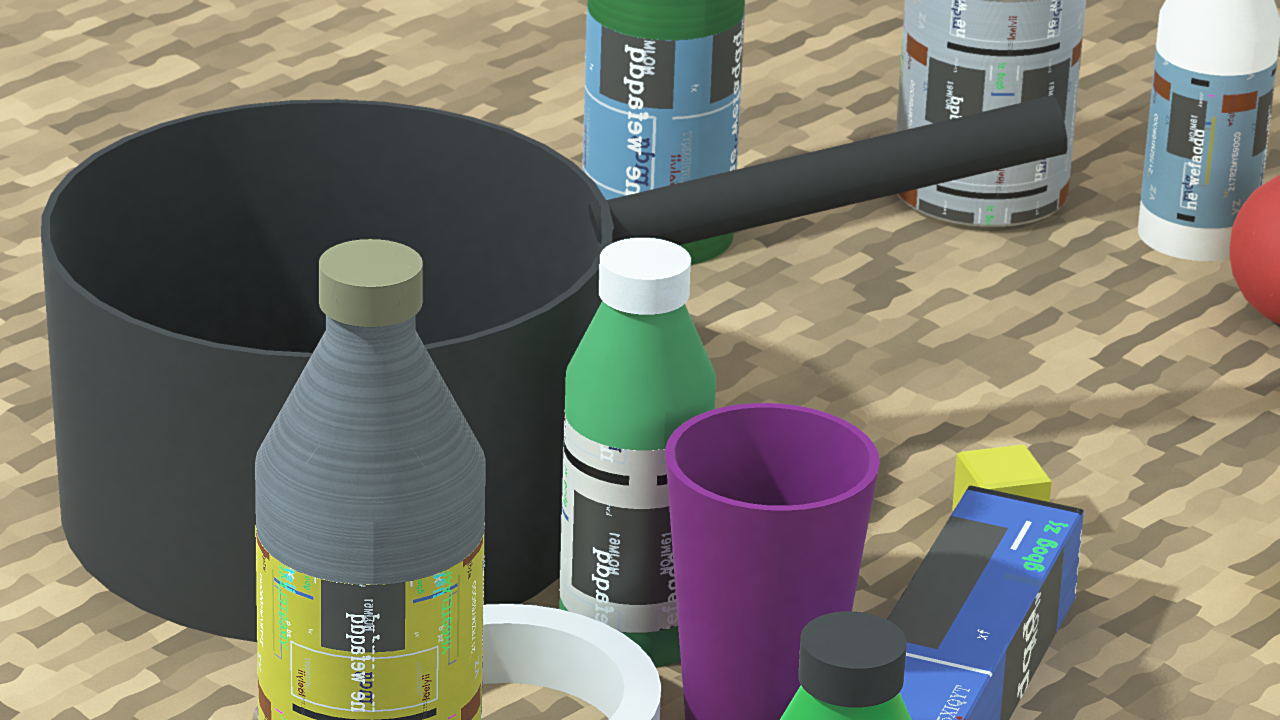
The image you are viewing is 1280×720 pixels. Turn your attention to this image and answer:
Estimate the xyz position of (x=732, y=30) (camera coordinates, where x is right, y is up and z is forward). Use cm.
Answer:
(3.7, 13.1, 163.6)

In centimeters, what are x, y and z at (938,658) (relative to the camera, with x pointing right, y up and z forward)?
(9.8, -9.8, 135.2)

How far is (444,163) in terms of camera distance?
1.532 m

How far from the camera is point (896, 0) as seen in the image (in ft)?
6.285

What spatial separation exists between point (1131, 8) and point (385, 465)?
80.7 cm

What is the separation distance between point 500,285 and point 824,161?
0.145m

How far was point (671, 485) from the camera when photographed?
1.327 m

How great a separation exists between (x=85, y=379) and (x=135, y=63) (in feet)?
1.455

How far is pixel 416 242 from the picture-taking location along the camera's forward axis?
1.551m

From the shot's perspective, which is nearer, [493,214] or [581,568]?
[581,568]

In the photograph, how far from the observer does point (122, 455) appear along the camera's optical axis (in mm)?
1406

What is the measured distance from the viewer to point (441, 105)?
1800 mm

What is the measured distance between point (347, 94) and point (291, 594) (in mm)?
620

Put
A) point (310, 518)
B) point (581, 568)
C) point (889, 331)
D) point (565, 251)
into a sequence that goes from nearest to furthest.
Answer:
1. point (310, 518)
2. point (581, 568)
3. point (565, 251)
4. point (889, 331)

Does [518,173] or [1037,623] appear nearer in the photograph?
[1037,623]

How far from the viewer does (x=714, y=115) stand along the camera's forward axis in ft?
5.402

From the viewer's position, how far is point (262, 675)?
4.086 ft
